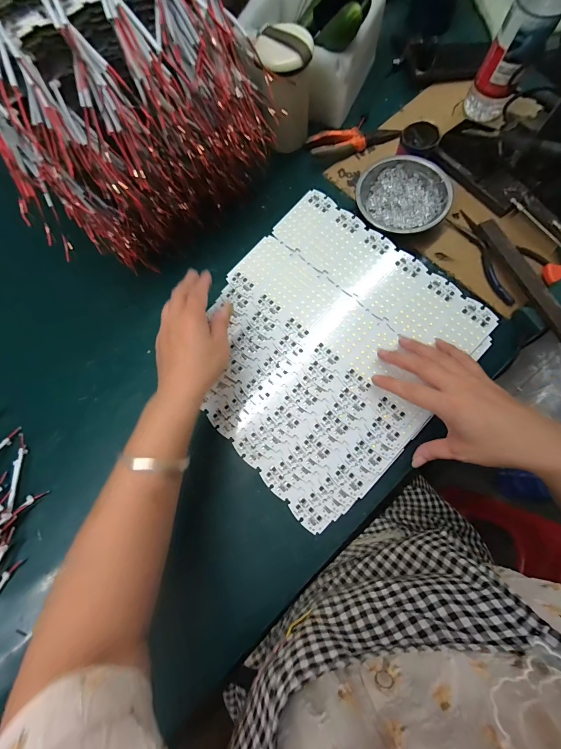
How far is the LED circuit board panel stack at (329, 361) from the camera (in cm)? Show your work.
Opposite edges: (420, 259), (246, 464)
Actual size ≈ 34.0 cm
Apparent size = √((420 - 246)² + (464 - 259)²) = 269 px
Focal length ≈ 300 px
Depth = focal length · actual size / apparent size = 300 · 34.0 / 269 = 37.9 cm
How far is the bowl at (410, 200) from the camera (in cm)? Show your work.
Opposite edges: (355, 194), (453, 194)
Actual size ≈ 14.0 cm
Apparent size = 453 - 355 = 98 px
Depth = focal length · actual size / apparent size = 300 · 14.0 / 98 = 42.9 cm
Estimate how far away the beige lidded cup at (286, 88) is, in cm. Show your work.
Opposite edges: (269, 24), (296, 151)
Actual size ≈ 18.8 cm
Apparent size = √((296 - 269)² + (151 - 24)²) = 130 px
Depth = focal length · actual size / apparent size = 300 · 18.8 / 130 = 43.4 cm
